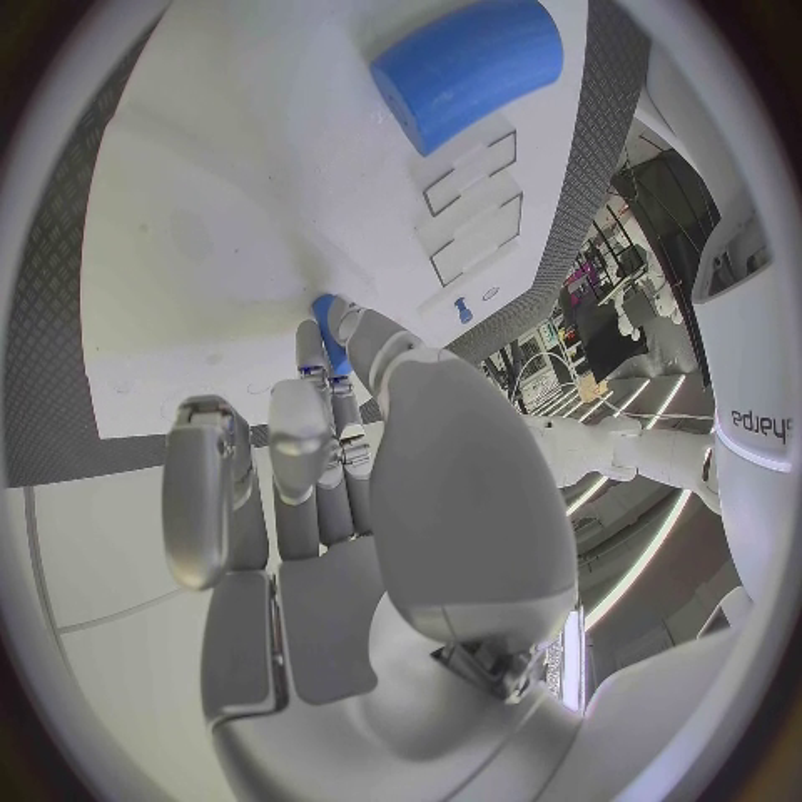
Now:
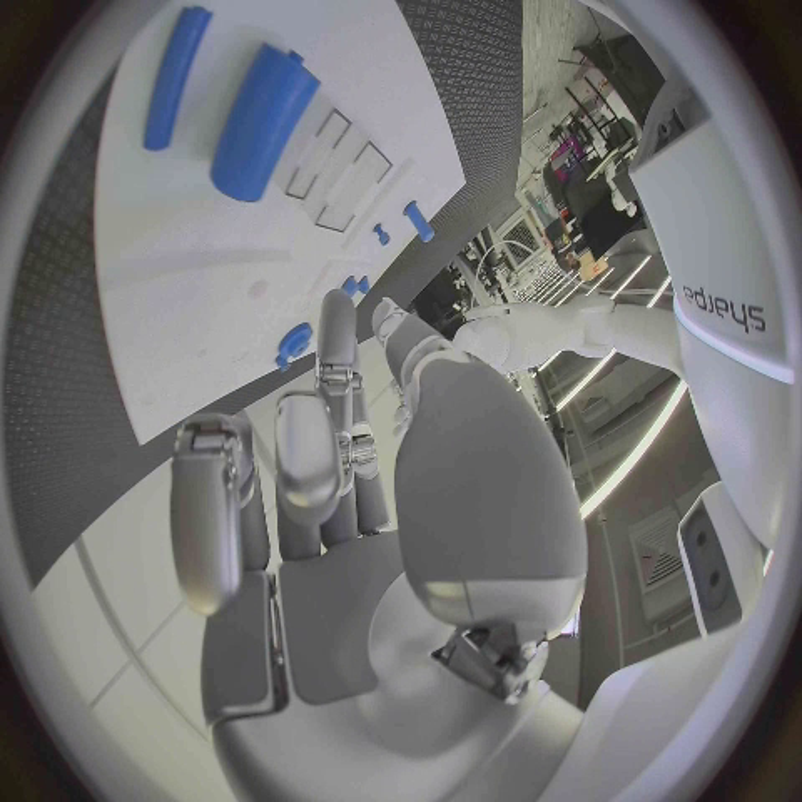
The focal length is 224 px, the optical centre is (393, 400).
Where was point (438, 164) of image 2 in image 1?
[532, 254]
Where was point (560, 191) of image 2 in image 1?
[571, 314]
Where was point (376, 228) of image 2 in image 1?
[458, 302]
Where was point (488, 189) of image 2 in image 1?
[542, 299]
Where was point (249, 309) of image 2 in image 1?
[275, 340]
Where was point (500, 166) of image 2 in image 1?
[560, 277]
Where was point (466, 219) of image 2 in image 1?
[512, 326]
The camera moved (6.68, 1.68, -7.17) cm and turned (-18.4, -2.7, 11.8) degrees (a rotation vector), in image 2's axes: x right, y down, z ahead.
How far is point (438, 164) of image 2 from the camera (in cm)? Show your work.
Match in image 1: (532, 254)
Lens distortion: too large to triangulate
Depth: about 20.2 cm
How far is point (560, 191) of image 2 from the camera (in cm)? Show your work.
Match in image 1: (571, 314)
Lens distortion: too large to triangulate
Depth: about 133.3 cm
